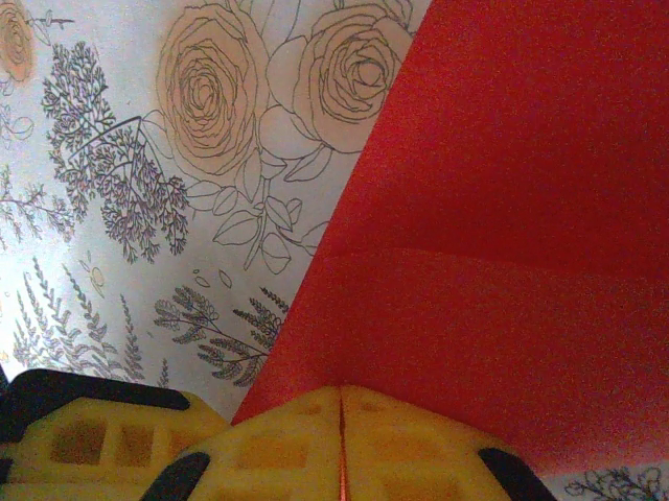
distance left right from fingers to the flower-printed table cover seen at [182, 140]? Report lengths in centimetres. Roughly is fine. Left by 4cm
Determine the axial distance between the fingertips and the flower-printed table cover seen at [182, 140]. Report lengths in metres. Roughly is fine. 0.04m
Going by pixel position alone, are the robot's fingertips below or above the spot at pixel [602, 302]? Below
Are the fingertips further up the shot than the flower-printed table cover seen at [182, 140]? No
